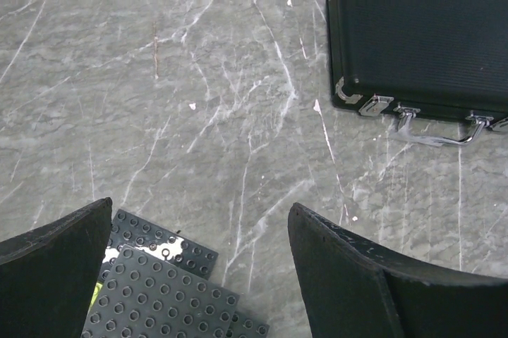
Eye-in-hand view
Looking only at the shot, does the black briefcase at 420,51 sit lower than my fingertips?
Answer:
no
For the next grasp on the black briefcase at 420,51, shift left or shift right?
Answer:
right
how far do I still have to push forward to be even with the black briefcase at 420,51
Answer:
~300 mm
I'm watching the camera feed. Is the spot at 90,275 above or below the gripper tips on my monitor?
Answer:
below
